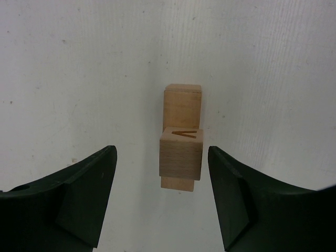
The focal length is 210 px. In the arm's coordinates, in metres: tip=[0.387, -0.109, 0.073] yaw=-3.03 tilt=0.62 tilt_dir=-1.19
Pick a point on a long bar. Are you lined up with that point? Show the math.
Long bar: at (183, 104)
Spot straight below the gripper: (160, 161)
Error right in the image ≈ 0.012 m
Error up in the image ≈ 0.039 m
Image right, in the arm's axes = (cos(yaw), sin(yaw)) = (cos(-3.03), sin(-3.03)) = (-0.994, -0.111)
Image up, in the arm's axes = (-sin(yaw), cos(yaw)) = (0.111, -0.994)
Move = error right · image right + error up · image up = 0.012 · (-0.994, -0.111) + 0.039 · (0.111, -0.994) = (-0.008, -0.040) m
Goal = tip + move = (0.387, -0.109) + (-0.008, -0.040) = (0.379, -0.149) m
Length of the move = √((-0.008)² + (-0.040)²) = 0.041 m
Lined up (within 0.02 m)? 0.041 ≥ 0.02, so no
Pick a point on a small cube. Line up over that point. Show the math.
Small cube: at (181, 152)
Spot straight below the gripper: (160, 161)
Error right in the image ≈ 0.015 m
Error up in the image ≈ 0.008 m
Image right, in the arm's axes = (cos(yaw), sin(yaw)) = (cos(-3.03), sin(-3.03)) = (-0.994, -0.111)
Image up, in the arm's axes = (-sin(yaw), cos(yaw)) = (0.111, -0.994)
Move = error right · image right + error up · image up = 0.015 · (-0.994, -0.111) + 0.008 · (0.111, -0.994) = (-0.014, -0.010) m
Goal = tip + move = (0.387, -0.109) + (-0.014, -0.010) = (0.373, -0.119) m
Length of the move = √((-0.014)² + (-0.010)²) = 0.017 m
Lined up to begin with (within 0.02 m)? 0.017 < 0.02, so yes
